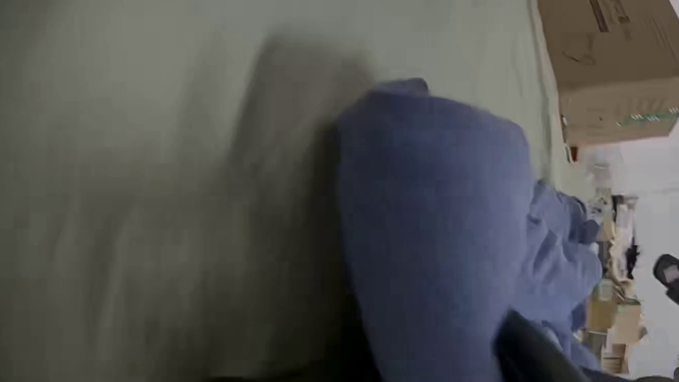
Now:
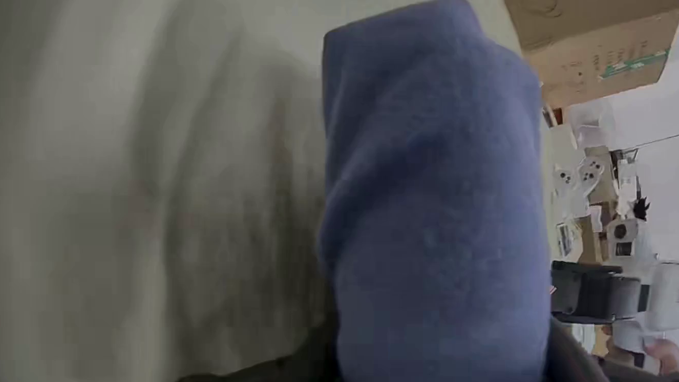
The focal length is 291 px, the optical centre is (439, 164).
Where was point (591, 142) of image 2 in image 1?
[600, 182]
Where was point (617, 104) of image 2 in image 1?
[627, 151]
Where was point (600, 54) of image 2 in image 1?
[621, 104]
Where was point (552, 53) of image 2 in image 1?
[581, 97]
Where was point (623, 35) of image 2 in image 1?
[645, 90]
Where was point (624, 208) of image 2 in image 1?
[618, 251]
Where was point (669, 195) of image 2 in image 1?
[662, 245]
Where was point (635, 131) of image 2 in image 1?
[639, 179]
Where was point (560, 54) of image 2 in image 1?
[588, 99]
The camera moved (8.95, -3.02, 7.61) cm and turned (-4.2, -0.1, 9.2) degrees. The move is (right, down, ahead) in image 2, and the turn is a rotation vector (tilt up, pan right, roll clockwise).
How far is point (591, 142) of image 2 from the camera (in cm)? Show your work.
In image 1: (600, 182)
Lens distortion: too large to triangulate
Estimated depth ≈ 129.6 cm
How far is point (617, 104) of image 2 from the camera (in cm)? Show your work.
In image 1: (627, 151)
Lens distortion: too large to triangulate
Estimated depth ≈ 227.7 cm
